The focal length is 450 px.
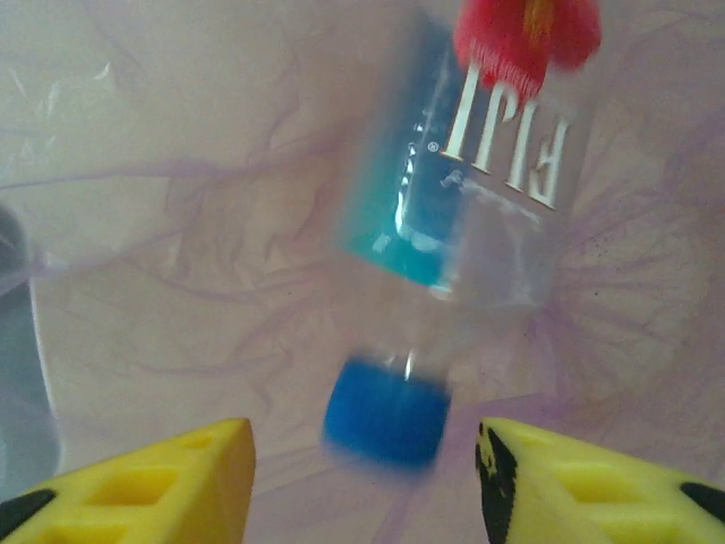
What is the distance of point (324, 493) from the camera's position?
36.2 centimetres

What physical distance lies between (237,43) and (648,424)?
14.82 inches

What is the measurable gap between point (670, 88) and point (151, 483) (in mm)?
330

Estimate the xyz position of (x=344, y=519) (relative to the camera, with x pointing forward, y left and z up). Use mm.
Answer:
(359, 10, -200)

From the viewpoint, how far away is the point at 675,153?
10.52 inches

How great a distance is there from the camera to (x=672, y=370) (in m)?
0.272

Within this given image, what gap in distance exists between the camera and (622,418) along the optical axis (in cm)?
28.4

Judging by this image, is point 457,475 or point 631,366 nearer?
point 631,366

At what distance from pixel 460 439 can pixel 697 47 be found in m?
0.294

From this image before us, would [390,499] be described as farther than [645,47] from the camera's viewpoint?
Yes

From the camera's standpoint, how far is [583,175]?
0.289 m

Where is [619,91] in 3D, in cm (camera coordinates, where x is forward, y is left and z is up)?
(27.8, -16.5, 11.5)

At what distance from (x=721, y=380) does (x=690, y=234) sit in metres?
0.088

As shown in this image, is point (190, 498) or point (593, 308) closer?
point (190, 498)

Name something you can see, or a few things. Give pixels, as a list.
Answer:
- lilac-lined bin [171,227]
- clear Fiji bottle [476,193]

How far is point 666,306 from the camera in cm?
27.2

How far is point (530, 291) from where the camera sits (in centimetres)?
30.5

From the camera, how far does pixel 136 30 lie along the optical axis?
0.315 m
